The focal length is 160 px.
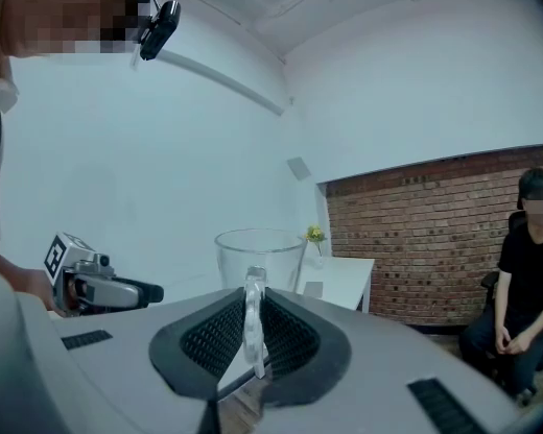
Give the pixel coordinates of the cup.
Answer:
(259, 255)

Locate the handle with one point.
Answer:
[254, 321]

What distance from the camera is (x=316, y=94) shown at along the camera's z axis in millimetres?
1217

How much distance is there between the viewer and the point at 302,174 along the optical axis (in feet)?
4.422

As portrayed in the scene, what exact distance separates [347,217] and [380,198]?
1.066 feet

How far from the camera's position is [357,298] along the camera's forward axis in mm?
624

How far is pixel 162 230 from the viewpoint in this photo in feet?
1.864

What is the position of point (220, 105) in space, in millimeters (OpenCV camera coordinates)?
(-307, -695, 816)

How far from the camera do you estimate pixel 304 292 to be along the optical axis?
0.730 m

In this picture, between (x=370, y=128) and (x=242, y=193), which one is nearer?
(x=242, y=193)

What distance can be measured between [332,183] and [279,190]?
0.566 metres

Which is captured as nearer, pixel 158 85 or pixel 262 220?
pixel 158 85

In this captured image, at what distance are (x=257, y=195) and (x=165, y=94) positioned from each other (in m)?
0.787

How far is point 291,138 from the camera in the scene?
1232 millimetres

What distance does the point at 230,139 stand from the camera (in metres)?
0.862

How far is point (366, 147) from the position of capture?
1.058 meters

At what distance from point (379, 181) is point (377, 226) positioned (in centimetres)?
37.2

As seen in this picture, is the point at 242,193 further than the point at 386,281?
No

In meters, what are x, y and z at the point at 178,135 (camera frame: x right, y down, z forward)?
(-0.445, -0.393, 0.621)
